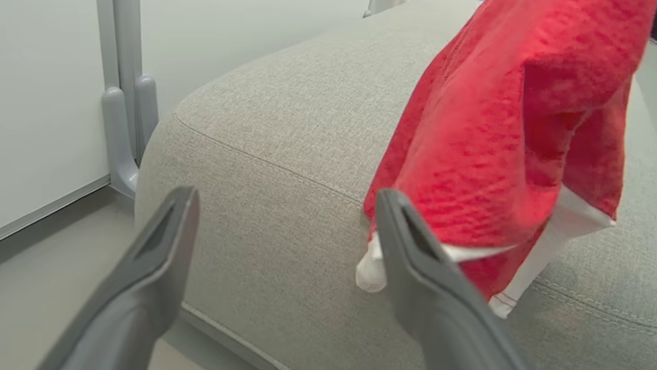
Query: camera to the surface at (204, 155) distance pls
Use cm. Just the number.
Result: 43.1
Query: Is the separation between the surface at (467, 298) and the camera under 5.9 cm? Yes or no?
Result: no
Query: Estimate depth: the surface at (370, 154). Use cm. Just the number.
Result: 41.7
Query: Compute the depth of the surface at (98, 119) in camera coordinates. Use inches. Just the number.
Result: 26.6
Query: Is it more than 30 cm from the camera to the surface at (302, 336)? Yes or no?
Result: yes
